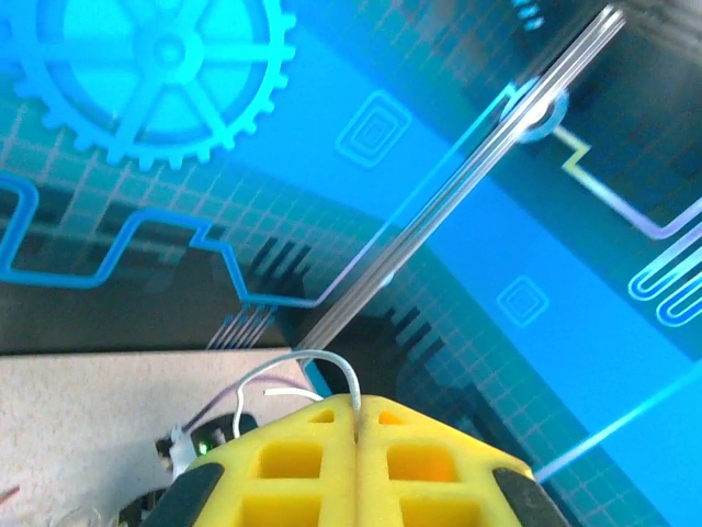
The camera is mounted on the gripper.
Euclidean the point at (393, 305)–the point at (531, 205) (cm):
35.8
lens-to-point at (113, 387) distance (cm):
67.0
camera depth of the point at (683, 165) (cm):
66.2
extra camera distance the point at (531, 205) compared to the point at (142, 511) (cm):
31.2
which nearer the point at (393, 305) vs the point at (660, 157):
point at (660, 157)
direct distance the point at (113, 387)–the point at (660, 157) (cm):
94.9
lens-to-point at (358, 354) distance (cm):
100.6
